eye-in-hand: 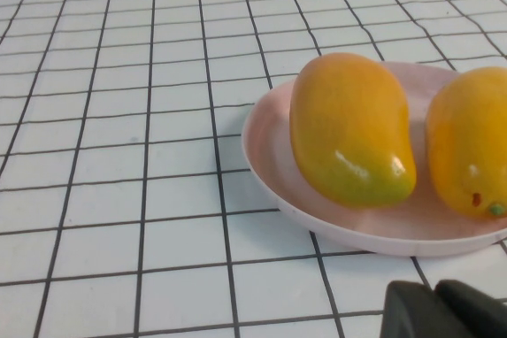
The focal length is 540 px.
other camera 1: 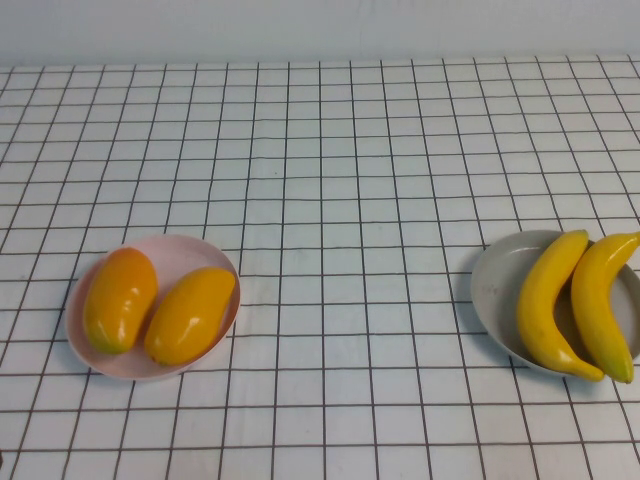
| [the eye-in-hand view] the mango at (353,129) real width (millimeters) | 63 |
